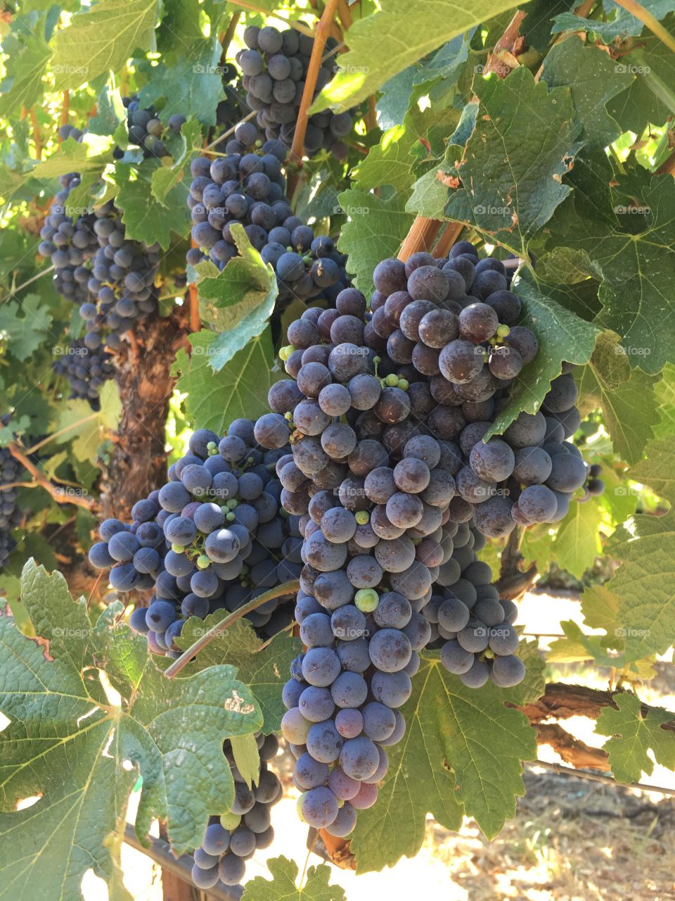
Input: Please determine whether the grape bunch @ [477, 385] is closer to the camera than the surface at [669, 73]. Return JSON.
Output: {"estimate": true}
Input: Give an estimate of the distance between the grape leaf @ [444, 766] and the vine stem @ [227, 624]. Answer in centimeters. Return JSON.
Output: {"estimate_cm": 10.5}
Input: So how far away from us is the grape leaf @ [444, 766] in this picture (centimeters)? Return JSON.
Output: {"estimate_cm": 41.4}
